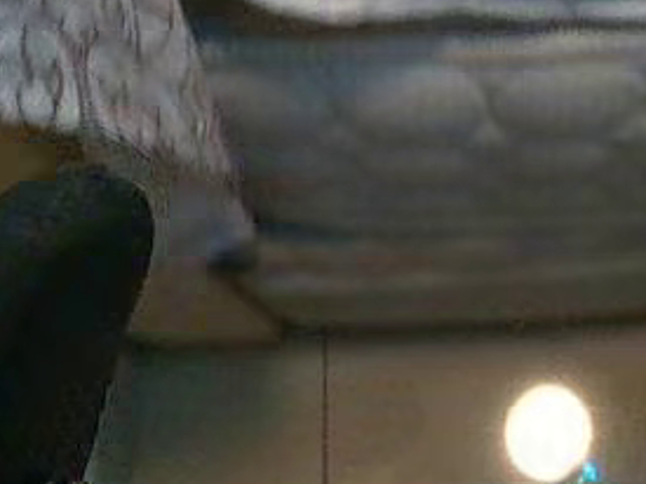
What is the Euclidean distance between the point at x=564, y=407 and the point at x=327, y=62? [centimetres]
~51.4 cm
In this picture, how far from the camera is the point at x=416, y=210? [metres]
~0.529 m
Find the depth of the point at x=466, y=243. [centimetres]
~59.2 cm
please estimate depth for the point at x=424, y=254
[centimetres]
~61.7 cm
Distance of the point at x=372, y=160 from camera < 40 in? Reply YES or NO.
YES
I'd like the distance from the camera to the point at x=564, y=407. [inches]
~31.7 in
